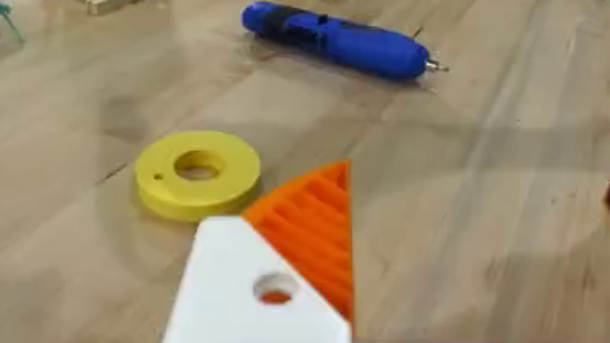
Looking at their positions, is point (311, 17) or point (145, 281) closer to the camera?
point (145, 281)

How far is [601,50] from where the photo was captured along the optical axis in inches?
26.75

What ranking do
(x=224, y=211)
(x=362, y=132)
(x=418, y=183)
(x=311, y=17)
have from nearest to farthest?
1. (x=224, y=211)
2. (x=418, y=183)
3. (x=362, y=132)
4. (x=311, y=17)

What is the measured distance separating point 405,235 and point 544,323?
10.7 centimetres

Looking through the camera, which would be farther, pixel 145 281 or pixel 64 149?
pixel 64 149

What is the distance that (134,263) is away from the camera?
1.200ft

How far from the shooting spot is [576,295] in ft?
1.203

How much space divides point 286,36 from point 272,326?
0.516 metres

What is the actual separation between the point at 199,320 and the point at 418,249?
0.941ft

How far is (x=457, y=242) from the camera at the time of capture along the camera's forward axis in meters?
0.399

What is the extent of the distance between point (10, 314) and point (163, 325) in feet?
0.277

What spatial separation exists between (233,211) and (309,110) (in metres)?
0.152

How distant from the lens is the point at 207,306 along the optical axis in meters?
0.127

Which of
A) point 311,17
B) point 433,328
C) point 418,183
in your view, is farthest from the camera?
point 311,17

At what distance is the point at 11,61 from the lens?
54.8 cm

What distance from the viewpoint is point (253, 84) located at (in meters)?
0.550

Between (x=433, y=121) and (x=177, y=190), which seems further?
(x=433, y=121)

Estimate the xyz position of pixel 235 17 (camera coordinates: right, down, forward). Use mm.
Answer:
(-82, -182, 670)

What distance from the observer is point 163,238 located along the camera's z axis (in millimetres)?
384

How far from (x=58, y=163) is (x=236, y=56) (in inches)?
8.80

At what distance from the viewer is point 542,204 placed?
43.8 cm

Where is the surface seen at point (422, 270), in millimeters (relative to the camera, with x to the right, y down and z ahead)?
(79, 66, 376)

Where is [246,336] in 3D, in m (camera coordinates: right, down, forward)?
(-0.012, 0.034, 0.120)
